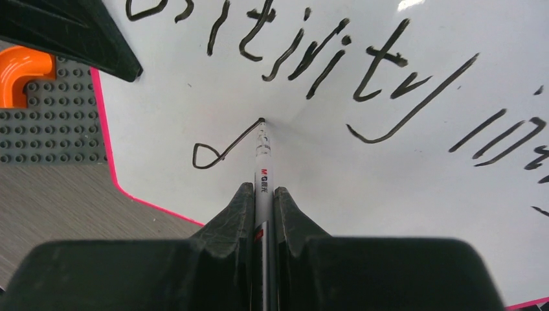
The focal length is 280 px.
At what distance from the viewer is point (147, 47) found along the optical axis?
0.540 ft

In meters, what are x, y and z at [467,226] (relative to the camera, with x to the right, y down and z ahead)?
(0.148, 0.051, 0.209)

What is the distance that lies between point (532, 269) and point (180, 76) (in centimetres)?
31.4

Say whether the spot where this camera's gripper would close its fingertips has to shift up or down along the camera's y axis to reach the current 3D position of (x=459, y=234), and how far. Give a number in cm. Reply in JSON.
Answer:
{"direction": "down", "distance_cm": 4.2}

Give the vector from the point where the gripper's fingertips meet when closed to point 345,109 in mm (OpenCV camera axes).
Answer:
(46, -47, 14)

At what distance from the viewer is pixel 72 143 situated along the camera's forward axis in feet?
1.037

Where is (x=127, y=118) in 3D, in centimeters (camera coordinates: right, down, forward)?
(-11.0, -3.1, 21.4)

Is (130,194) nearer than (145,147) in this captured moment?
No

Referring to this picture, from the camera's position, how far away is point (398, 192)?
0.201 meters

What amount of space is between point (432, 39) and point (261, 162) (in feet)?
0.331

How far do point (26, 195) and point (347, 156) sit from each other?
364 millimetres

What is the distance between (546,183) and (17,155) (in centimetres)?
47.4

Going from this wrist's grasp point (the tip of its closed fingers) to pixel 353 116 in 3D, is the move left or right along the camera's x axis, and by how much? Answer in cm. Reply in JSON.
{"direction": "right", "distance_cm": 5.2}

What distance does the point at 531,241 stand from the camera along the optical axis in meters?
0.207

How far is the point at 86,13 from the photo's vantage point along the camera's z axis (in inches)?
5.84

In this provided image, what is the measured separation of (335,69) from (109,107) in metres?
0.168

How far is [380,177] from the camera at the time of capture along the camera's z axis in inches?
7.66

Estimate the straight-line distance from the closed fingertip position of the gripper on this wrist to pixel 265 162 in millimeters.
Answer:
16

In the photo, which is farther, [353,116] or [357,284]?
[353,116]

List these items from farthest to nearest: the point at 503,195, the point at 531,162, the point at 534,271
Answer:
1. the point at 534,271
2. the point at 503,195
3. the point at 531,162

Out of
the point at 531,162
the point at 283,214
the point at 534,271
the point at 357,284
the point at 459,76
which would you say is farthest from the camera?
the point at 534,271

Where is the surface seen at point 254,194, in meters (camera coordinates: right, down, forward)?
(-0.008, 0.017, 0.138)

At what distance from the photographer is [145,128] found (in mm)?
217

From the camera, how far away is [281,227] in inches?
3.64

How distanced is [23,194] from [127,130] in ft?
0.685

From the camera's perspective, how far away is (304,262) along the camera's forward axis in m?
0.042
